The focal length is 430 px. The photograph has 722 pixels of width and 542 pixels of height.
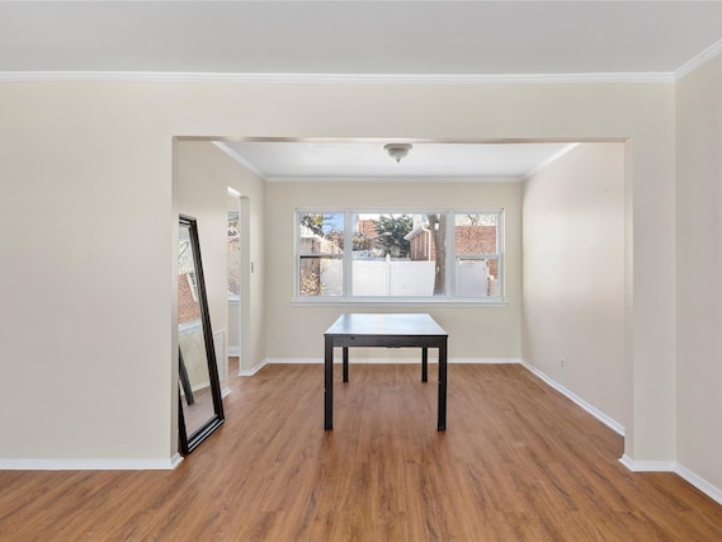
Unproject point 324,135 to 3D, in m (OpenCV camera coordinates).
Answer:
(-0.24, -0.90, 2.83)

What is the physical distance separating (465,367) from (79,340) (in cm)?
422

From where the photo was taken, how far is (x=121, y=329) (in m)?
2.84

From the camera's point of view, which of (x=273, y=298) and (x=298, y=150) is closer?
(x=298, y=150)

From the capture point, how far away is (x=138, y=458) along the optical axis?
2.82m

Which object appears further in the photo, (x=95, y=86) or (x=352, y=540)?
(x=95, y=86)

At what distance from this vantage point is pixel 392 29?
2235 millimetres

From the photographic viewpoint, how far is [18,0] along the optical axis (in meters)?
2.06

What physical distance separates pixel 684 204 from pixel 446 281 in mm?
3370

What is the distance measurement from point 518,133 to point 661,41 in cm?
87

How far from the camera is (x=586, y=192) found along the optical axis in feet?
12.6

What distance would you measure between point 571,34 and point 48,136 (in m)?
3.26

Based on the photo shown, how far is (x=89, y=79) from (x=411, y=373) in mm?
4201

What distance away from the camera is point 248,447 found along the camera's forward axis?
3128 mm

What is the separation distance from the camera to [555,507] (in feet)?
7.57

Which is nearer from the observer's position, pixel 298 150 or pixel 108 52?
pixel 108 52

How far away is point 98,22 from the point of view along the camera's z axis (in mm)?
2233

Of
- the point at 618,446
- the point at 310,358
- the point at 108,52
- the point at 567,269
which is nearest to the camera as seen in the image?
the point at 108,52

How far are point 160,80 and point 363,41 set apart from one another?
141cm

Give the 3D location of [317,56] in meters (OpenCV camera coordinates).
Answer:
(-0.25, -1.28, 2.54)

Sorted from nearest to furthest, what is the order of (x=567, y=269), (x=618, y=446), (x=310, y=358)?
(x=618, y=446), (x=567, y=269), (x=310, y=358)

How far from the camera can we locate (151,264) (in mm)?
2834

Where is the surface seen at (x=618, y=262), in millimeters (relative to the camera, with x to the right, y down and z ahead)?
(2036, -70, 3313)
